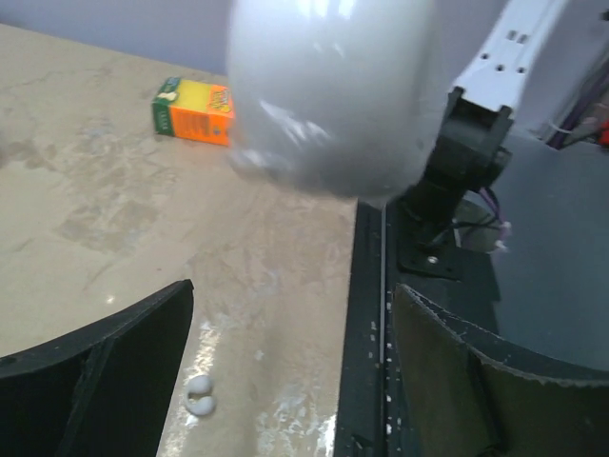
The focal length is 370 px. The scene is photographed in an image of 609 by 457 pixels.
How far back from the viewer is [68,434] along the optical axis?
0.070 m

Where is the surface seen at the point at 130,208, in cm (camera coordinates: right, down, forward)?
(-19.4, -2.5, 39.8)

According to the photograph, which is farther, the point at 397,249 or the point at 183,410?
the point at 397,249

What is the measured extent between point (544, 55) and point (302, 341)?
578mm

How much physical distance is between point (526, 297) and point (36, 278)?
1.587 ft

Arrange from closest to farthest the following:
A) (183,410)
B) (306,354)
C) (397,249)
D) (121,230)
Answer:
(183,410)
(306,354)
(121,230)
(397,249)

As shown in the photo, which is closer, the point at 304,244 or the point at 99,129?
the point at 304,244

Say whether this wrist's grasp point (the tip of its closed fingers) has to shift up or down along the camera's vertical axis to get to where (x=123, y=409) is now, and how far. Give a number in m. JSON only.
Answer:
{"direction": "down", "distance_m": 0.020}

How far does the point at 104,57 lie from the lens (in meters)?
0.599

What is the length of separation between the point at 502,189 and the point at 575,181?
0.151 meters

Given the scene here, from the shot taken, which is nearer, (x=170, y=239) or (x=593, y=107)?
(x=170, y=239)

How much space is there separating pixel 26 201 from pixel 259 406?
12.51 inches

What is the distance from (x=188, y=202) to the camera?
41.8cm

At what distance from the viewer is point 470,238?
1.458ft

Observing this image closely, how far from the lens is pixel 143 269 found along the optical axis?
35.0 centimetres

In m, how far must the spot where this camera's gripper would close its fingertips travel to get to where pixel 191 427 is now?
0.187

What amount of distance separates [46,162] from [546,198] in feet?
2.144

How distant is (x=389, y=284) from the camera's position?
1.270 feet

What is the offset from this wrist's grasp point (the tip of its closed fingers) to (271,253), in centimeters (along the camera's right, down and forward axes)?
(-3.3, -0.1, 24.2)

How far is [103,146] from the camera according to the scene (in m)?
0.455

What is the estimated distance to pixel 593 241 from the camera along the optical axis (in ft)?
1.587

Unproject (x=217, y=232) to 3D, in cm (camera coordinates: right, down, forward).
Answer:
(-9.9, 0.1, 39.5)

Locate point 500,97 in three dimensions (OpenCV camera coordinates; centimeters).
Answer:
(17.5, -12.3, 33.8)

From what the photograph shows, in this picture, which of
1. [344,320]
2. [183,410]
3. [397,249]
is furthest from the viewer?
[397,249]

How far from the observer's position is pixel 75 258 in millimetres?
345

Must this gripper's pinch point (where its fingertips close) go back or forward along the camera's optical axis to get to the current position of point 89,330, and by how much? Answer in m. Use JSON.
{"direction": "back", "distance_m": 0.056}

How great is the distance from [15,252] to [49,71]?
348 millimetres
